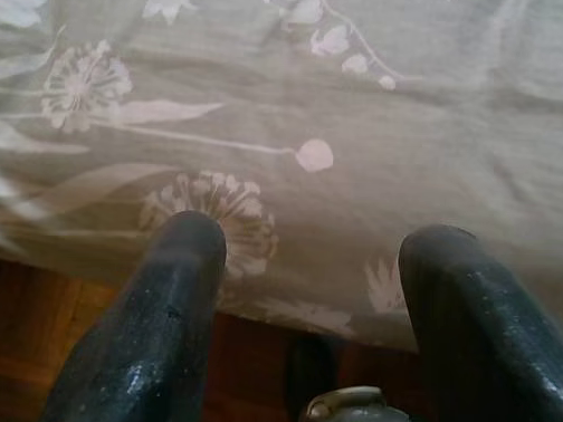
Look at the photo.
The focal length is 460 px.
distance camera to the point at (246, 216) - 272 millimetres
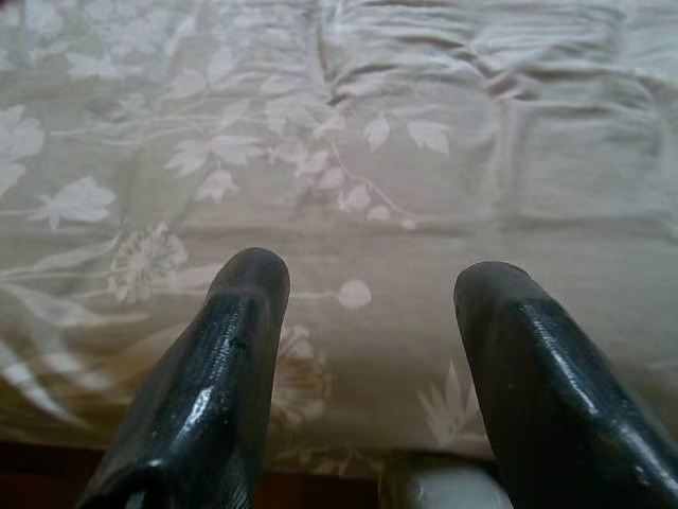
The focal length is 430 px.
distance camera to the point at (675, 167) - 327 millimetres
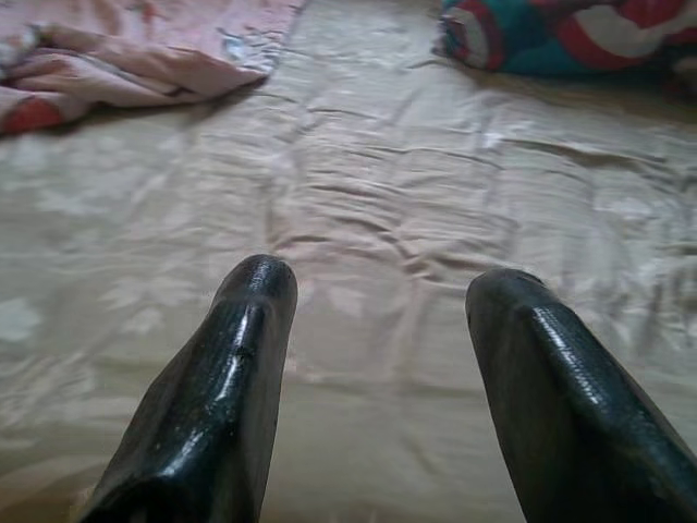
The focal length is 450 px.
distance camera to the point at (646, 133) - 785 millimetres
